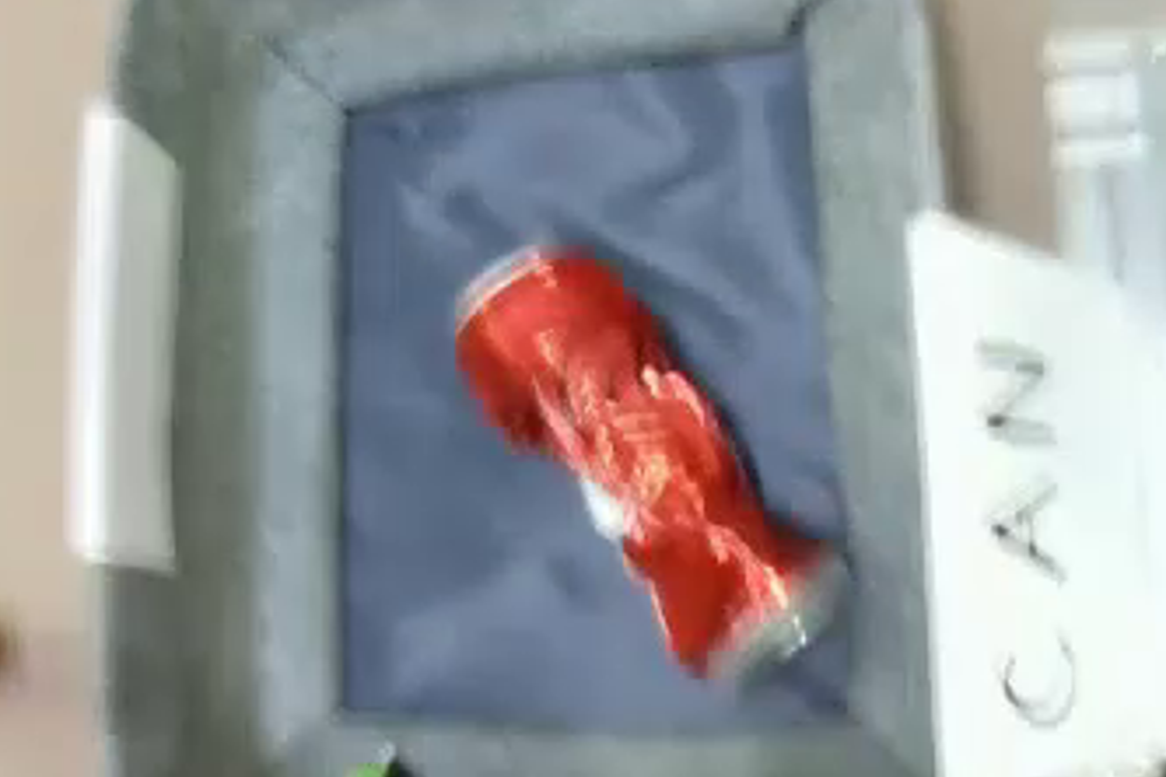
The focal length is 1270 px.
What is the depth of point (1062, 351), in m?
0.300
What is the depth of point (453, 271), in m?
0.402
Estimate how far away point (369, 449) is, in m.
0.401
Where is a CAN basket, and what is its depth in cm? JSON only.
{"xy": [225, 344], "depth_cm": 37.9}
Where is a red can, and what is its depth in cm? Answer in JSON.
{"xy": [642, 456], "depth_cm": 33.8}
